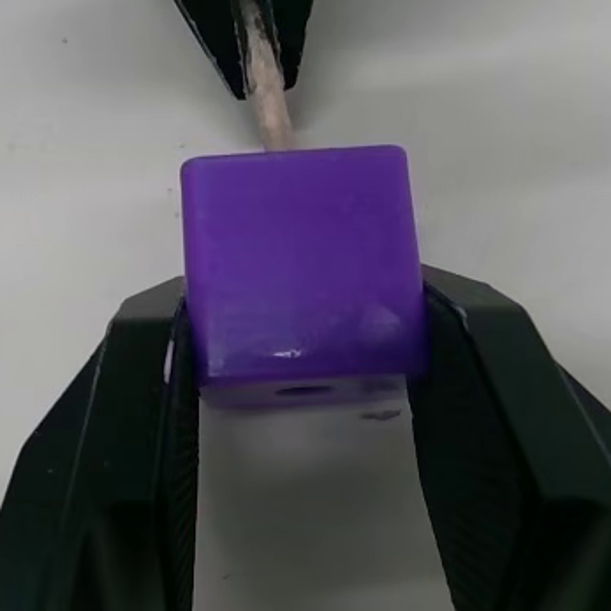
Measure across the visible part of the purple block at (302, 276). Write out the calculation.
Physical size ≈ 2.8 cm
Opposite edges: (187, 284), (419, 269)
Size in pixels = √((419 − 187)² + (284 − 269)²) = 232 px
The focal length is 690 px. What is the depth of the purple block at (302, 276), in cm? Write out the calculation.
Depth = focal length × physical size ÷ size in pixels = 690 × 2.8 ÷ 232 = 8.3 cm
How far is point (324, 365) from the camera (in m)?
0.078
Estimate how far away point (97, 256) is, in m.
0.113
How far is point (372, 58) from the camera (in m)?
0.123
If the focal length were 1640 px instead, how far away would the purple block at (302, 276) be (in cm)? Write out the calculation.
Depth = focal length × physical size ÷ size in pixels = 1640 × 2.8 ÷ 232 = 19.8 cm
